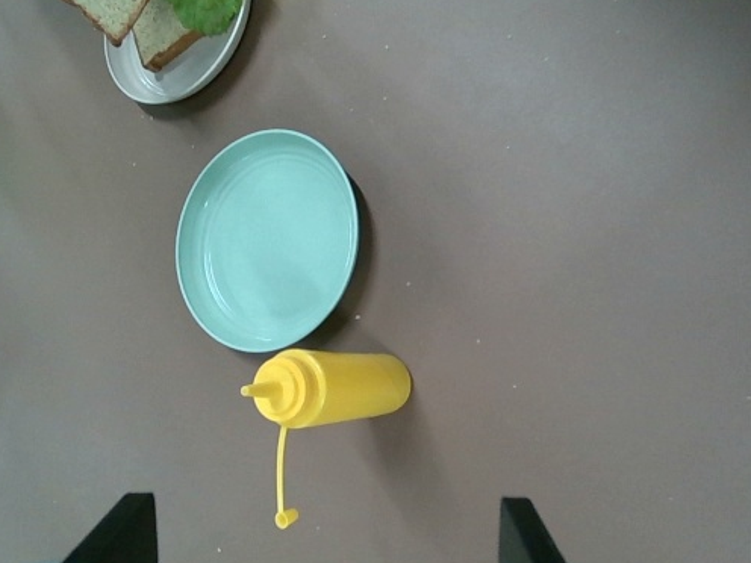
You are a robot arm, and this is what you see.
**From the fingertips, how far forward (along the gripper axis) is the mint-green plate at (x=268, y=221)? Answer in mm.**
Around 391 mm forward.

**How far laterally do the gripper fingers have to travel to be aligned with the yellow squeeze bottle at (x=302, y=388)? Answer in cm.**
Just about 2.8 cm left.

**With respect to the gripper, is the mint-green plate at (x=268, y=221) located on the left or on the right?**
My answer: left.

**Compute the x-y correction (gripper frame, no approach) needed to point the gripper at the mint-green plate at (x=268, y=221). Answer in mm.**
Go 80 mm left and 84 mm up.

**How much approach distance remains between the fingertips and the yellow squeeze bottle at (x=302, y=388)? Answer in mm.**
177 mm from the fingertips.

